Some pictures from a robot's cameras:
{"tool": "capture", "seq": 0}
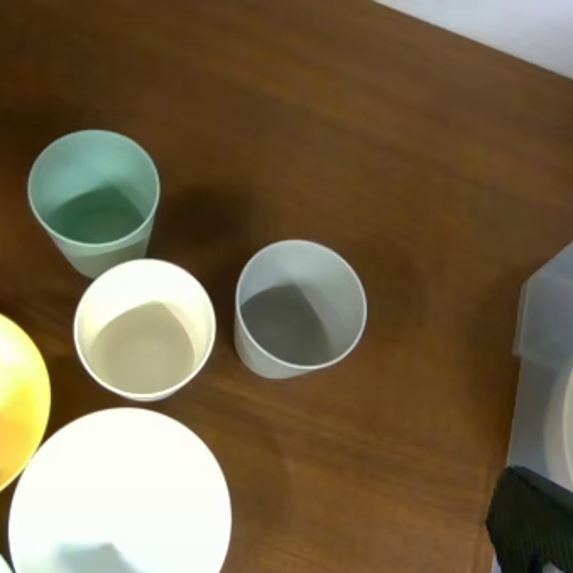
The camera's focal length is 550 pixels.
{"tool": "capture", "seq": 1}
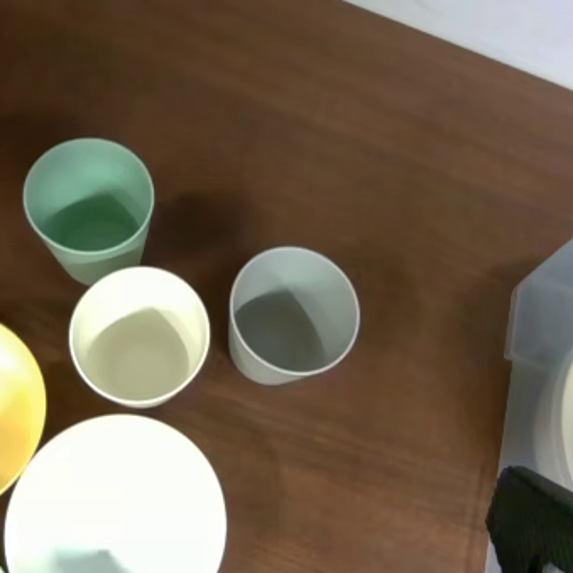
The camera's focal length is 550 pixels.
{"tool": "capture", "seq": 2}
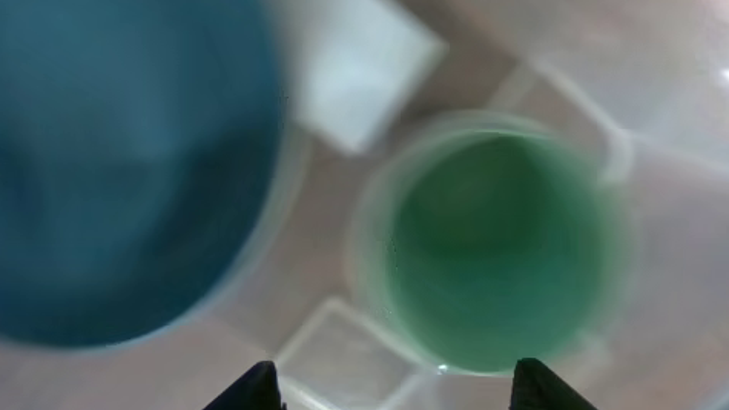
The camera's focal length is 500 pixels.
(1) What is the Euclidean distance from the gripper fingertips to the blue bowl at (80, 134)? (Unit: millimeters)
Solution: 226 mm
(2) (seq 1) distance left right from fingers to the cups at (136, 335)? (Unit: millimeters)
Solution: left: 67 mm
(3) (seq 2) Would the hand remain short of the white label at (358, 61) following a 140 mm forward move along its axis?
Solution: yes
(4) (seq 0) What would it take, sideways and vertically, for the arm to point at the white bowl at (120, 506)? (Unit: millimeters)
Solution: left: 70 mm; down: 190 mm
